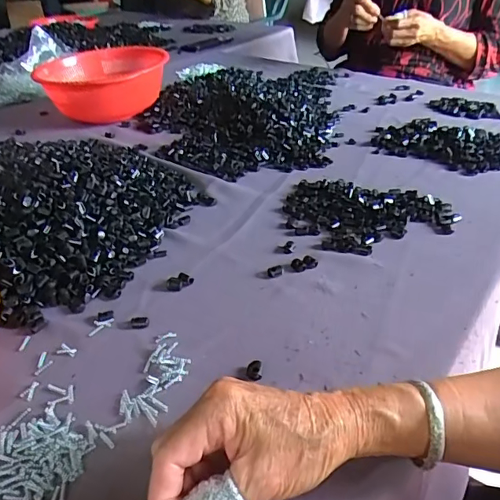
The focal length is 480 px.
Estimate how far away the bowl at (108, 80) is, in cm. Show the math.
Endpoints: (31, 77), (169, 58)
Actual size: about 25.2 cm
Apparent size = sqrt((169 - 31)^2 + (77 - 58)^2) = 139 px
Depth = focal length * actual size / apparent size = 480 * 25.2 / 139 = 87.0 cm
